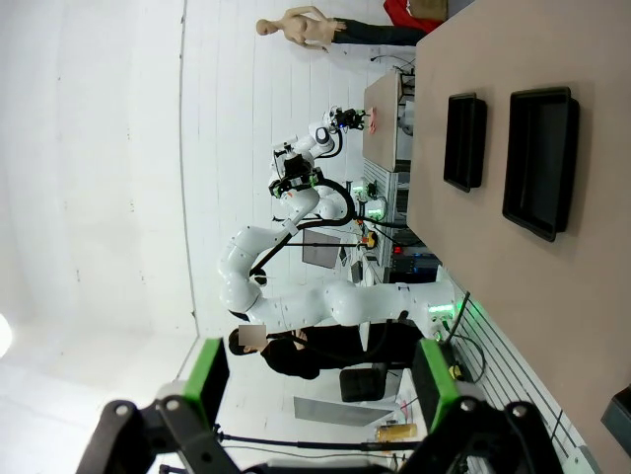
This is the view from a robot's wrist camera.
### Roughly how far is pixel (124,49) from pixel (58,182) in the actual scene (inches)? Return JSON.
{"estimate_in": 64.0}

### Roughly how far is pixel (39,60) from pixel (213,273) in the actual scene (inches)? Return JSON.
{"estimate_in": 130.8}

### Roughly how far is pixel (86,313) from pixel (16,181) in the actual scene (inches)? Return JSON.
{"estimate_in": 73.7}

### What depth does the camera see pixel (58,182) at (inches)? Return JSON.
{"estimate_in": 124.7}

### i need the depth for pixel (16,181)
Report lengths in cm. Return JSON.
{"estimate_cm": 307.0}

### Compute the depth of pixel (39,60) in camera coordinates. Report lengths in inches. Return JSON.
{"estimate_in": 106.7}

